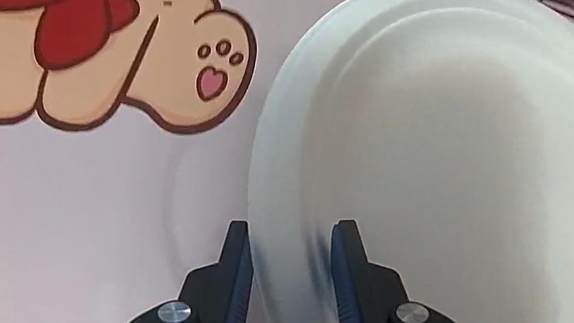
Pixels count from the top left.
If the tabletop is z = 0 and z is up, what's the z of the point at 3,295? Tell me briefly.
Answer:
Its height is 0.0 in.
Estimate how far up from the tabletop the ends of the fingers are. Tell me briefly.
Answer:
The drop is 1.5 in.
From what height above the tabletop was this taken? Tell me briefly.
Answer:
It's 6.8 in up.
